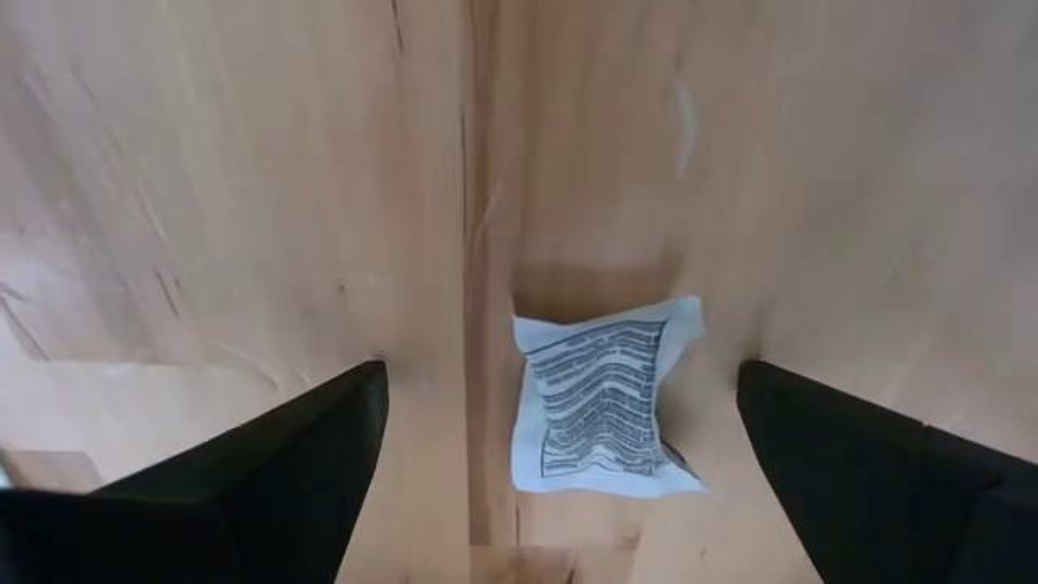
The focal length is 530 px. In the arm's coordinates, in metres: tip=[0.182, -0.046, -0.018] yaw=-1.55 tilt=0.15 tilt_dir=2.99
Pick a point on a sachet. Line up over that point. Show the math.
Sachet: pixel (599, 398)
Going straight down, the gripper lands at: (572, 388)
Error right in the picture: about 0.005 m
Error up in the picture: about 0.002 m
Picture right, in the arm's axes = (cos(yaw), sin(yaw)) = (cos(-1.55), sin(-1.55)) = (0.021, -1.000)
Picture up, in the arm's axes = (-sin(yaw), cos(yaw)) = (1.000, 0.021)
Move = error right * picture right + error up * picture up = 0.005 * (0.021, -1.000) + 0.002 * (1.000, 0.021) = (0.002, -0.005) m
Target = tip + move = (0.182, -0.046) + (0.002, -0.005) = (0.184, -0.051) m
Length of the move = sqrt(0.002^2 + (-0.005)^2) = 0.005 m
Lined up before moving (within 0.02 m)? 0.005 < 0.02, so yes
